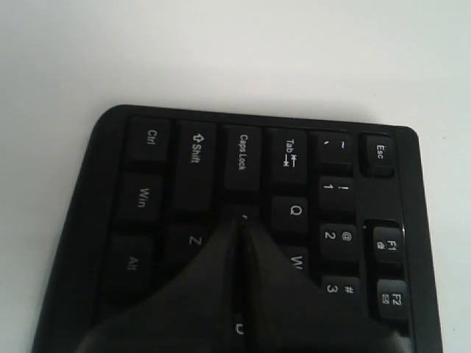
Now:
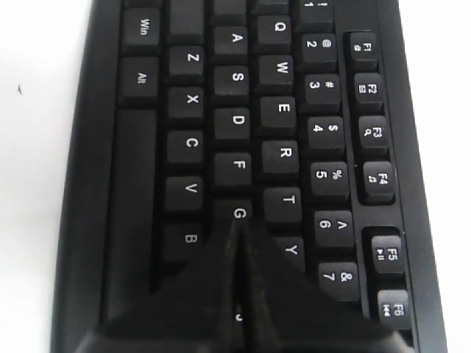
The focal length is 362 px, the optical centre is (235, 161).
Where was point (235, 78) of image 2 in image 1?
hidden
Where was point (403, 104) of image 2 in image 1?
[429, 317]
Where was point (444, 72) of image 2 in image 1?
[465, 256]
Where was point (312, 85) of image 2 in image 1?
[329, 288]
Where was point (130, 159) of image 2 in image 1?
out of view
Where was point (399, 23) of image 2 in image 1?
[424, 215]
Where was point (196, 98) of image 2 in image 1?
hidden
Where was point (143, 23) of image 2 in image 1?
[142, 192]
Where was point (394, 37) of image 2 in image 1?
[420, 231]
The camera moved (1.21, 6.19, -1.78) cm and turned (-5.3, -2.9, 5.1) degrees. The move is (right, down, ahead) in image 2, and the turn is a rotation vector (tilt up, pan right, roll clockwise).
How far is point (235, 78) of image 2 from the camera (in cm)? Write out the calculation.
In image 1: hidden, so can't triangulate
Depth by eye ~ 15.3 cm
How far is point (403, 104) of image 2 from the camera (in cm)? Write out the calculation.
In image 1: (429, 317)
Lens distortion: small
With the camera's turn undone = (429, 317) rotated by (5.3, 2.9, -5.1) degrees = (458, 264)
Parallax in y = 264 - 104 = 160 px
Pixels from centre = 264 - 161 = 103 px
Depth = (focal length * move down - pixels from centre * move ahead) / parallax = (362 * 6.19 - 103 * (-1.78)) / 160 = (2240.78 - (-183.34)) / 160 = 2424.12 / 160 = 15.2 cm
